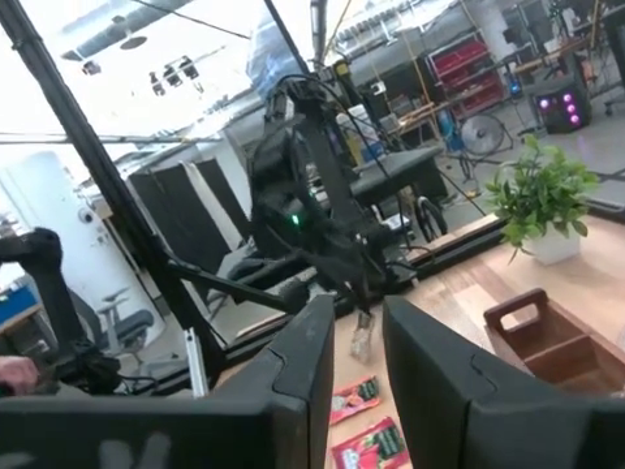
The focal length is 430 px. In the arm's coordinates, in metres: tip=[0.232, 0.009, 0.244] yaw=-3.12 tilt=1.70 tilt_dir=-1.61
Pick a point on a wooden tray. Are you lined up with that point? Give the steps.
Wooden tray: pixel (567, 353)
Spot straight below the gripper: below the picture
Offset right in the picture: about 0.142 m
Offset up in the picture: about 0.251 m
Picture right, in the arm's axes = (cos(yaw), sin(yaw)) = (cos(-3.12), sin(-3.12)) = (-1.000, -0.022)
Picture up, in the arm's axes = (-sin(yaw), cos(yaw)) = (0.022, -1.000)
Move = offset right * picture right + offset up * picture up = 0.142 * (-1.000, -0.022) + 0.251 * (0.022, -1.000) = (-0.136, -0.254) m
Goal = tip + move = (0.232, 0.009) + (-0.136, -0.254) = (0.096, -0.245) m
Distance to move = sqrt((-0.136)^2 + (-0.254)^2) = 0.288 m
Lined up (within 0.02 m)? 0.288 >= 0.02, so no
